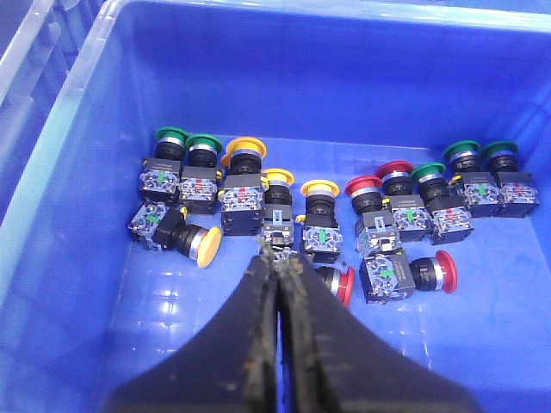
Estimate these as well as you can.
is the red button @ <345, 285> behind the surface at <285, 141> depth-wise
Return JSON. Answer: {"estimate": false}
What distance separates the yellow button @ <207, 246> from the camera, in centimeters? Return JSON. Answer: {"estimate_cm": 36.7}
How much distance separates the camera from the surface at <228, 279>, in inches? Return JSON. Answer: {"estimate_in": 15.1}
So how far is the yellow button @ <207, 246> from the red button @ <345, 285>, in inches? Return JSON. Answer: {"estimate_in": 4.8}
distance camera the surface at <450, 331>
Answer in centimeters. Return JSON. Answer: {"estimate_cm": 36.8}
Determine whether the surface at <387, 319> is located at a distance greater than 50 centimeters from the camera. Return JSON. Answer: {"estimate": false}
